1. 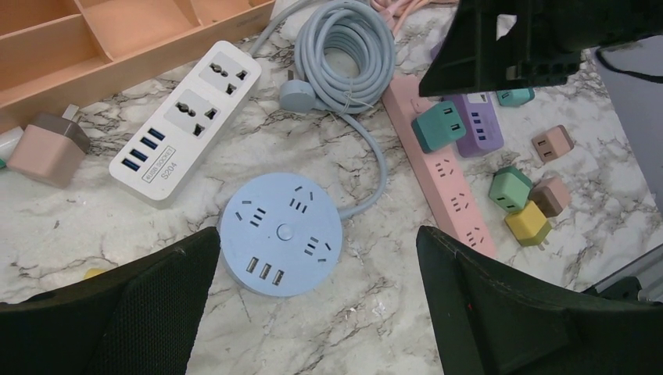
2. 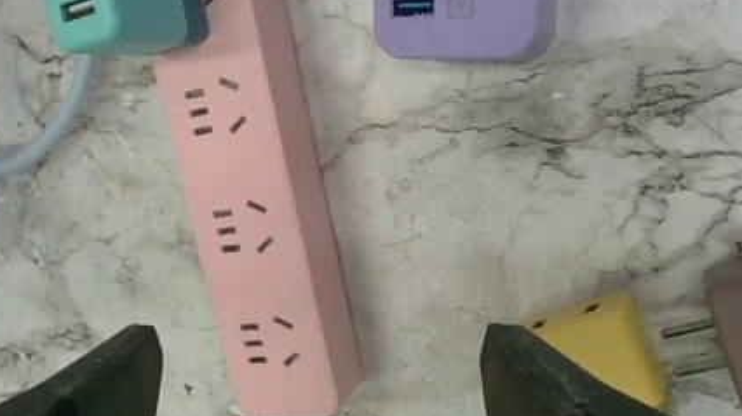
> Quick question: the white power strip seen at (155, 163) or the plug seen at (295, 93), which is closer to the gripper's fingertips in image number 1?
the white power strip
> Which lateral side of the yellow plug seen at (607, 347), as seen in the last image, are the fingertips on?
left
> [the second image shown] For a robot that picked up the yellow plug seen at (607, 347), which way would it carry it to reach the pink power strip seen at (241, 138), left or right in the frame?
left
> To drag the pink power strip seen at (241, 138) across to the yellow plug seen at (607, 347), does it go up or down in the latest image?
down
